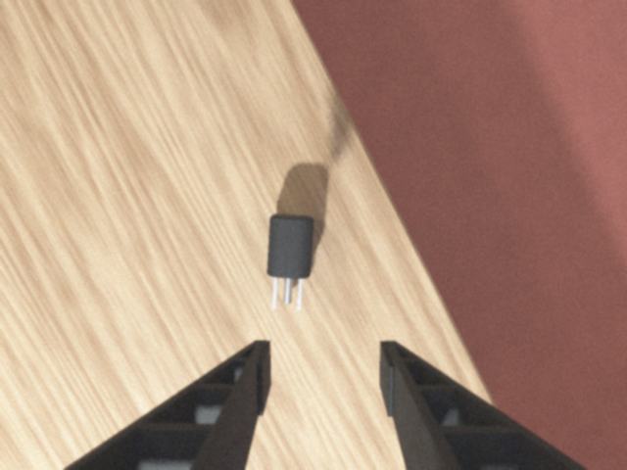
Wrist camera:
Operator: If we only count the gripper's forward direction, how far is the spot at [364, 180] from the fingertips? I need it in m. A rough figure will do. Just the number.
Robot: 0.09
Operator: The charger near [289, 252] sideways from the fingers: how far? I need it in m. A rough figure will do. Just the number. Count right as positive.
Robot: -0.02
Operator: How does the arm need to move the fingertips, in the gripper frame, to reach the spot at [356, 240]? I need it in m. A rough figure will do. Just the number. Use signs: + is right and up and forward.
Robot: +0.02, +0.03, +0.09
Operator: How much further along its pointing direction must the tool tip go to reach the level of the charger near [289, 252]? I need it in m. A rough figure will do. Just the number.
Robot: 0.06
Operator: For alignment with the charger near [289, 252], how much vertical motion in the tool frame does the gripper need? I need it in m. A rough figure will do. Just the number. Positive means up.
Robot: +0.03
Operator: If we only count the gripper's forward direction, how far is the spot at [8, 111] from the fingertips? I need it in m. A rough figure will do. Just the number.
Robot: 0.08
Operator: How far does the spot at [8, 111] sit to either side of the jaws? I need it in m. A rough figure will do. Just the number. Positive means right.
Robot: -0.17
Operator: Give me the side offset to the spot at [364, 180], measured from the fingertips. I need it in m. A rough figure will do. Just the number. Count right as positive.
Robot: +0.02
